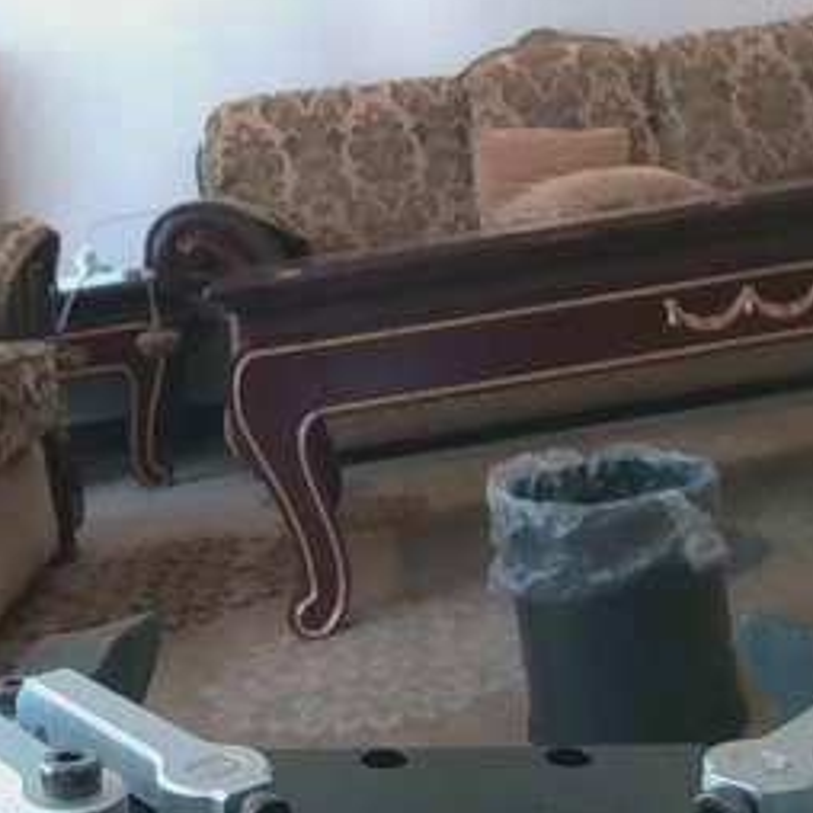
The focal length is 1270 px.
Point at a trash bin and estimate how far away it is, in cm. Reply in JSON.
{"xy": [609, 548], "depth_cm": 119.3}
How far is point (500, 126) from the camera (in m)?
3.573
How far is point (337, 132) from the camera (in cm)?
355.3
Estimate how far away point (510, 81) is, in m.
3.611
